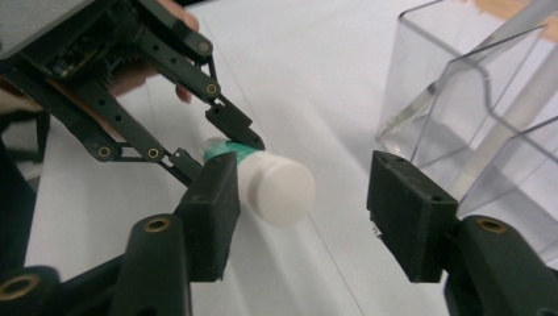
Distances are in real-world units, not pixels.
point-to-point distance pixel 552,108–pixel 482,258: 260 mm
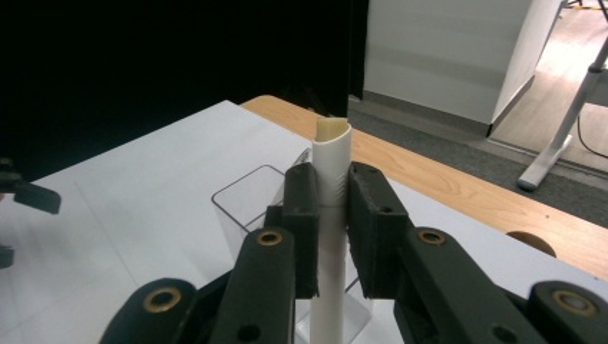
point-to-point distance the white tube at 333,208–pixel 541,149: 1718 mm
